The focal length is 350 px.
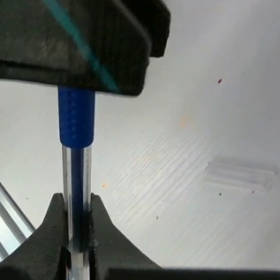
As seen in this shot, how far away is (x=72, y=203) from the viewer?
112 mm

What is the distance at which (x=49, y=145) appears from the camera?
1.058ft

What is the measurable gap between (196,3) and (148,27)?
8.06 inches

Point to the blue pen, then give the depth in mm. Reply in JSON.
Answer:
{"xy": [75, 119], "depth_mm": 93}

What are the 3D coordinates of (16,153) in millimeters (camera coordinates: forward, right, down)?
(339, -126, 13)

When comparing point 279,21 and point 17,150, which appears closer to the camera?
point 279,21

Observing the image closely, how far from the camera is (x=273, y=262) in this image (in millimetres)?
240

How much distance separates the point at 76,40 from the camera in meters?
0.07

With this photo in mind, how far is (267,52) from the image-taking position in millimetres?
256

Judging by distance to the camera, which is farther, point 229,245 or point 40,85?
point 40,85

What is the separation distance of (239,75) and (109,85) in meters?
0.21

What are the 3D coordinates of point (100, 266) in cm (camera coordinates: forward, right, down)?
(7.5, -0.9, 2.8)

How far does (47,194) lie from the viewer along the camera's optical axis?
0.32 meters

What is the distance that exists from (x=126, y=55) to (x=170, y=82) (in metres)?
0.21

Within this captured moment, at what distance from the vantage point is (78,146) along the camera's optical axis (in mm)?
98

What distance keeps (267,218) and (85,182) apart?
0.17 meters

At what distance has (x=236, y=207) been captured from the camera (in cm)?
25.2

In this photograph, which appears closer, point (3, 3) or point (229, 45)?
point (3, 3)
